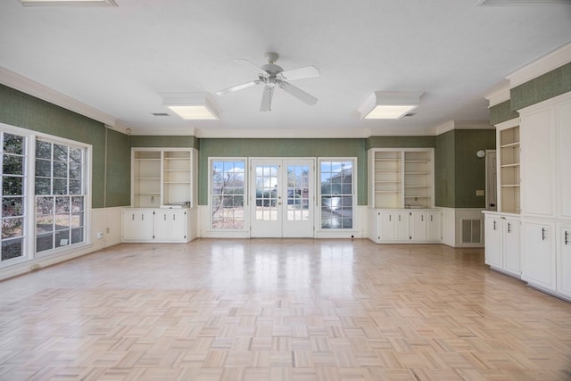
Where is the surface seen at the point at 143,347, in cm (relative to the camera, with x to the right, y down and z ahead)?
(-115, 127, 214)

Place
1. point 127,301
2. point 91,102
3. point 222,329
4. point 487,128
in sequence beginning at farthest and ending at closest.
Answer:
point 487,128 > point 91,102 > point 127,301 > point 222,329

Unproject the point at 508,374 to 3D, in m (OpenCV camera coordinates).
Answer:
(1.54, 1.27, 1.83)

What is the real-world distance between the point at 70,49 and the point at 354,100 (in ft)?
13.2

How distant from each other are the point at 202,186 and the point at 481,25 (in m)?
6.44

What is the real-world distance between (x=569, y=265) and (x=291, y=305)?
3240 mm

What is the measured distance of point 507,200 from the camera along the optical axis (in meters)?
4.46

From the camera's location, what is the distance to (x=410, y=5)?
229 cm

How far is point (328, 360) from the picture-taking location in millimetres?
1976

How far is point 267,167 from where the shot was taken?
285 inches

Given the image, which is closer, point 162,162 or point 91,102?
point 91,102

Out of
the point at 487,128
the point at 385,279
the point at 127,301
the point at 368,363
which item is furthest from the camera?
the point at 487,128

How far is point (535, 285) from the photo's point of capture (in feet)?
11.4

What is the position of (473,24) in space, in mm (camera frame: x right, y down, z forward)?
(1802, -1592, 2539)

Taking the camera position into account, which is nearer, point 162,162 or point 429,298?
point 429,298

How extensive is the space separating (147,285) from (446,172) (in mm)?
6590

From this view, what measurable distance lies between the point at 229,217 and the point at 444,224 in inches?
215

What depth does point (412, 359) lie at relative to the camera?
6.55 ft

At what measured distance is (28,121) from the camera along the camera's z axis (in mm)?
4102

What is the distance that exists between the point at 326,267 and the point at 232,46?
11.5ft

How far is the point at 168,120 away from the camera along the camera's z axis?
6.07 metres

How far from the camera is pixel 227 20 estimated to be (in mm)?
2498
